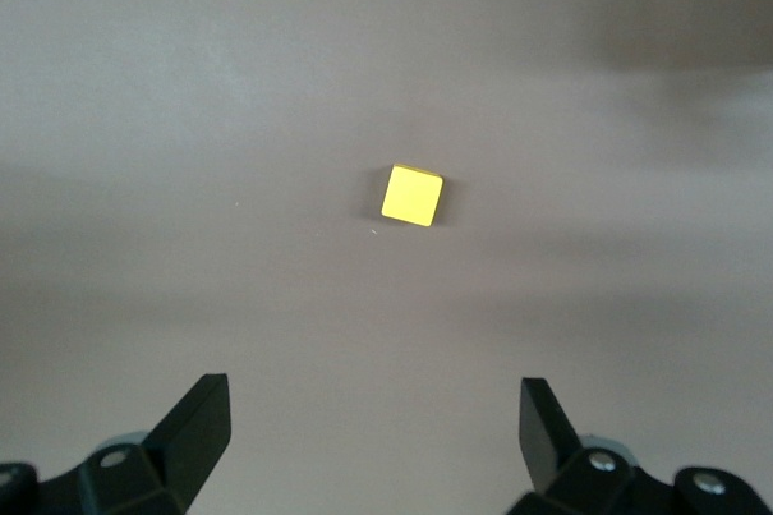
> Is the target, the yellow block, left or right of where the fingers are?
right
> Which direction, up or down in its own view, must the hand go to point right at the yellow block?
up
> how much further does the gripper need to advance to be level with the yellow block
Use centimeters.
32
